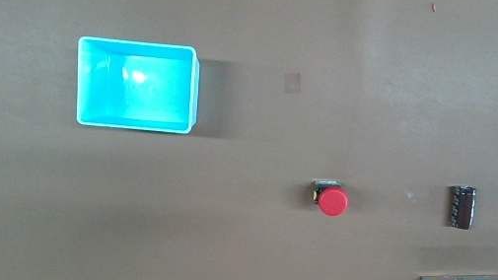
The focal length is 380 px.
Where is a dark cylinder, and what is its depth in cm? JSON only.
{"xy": [464, 206], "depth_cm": 57.0}
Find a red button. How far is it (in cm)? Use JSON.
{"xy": [330, 200], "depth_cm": 50.5}
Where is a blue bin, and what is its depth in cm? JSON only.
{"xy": [137, 85], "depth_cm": 54.8}
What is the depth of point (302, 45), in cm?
54.9
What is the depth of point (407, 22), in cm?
55.0
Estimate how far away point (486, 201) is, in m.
0.592
